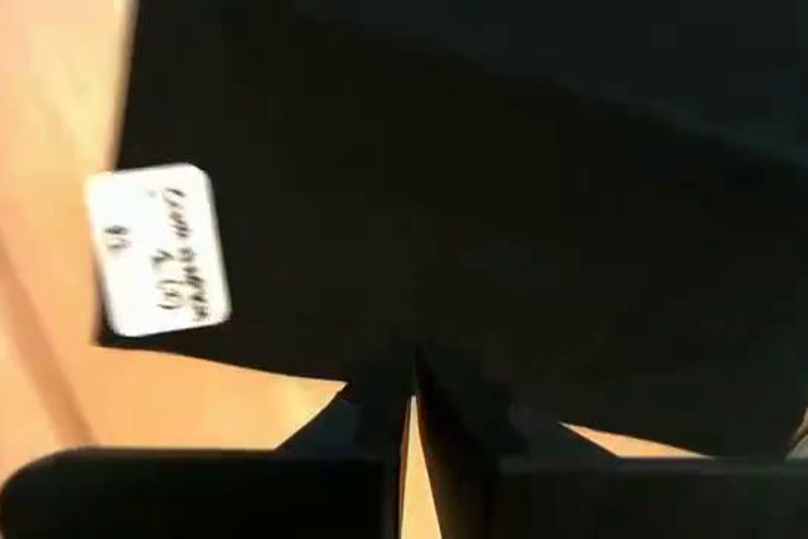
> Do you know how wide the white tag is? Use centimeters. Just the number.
4.0
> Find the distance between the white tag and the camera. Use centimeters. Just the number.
15.3
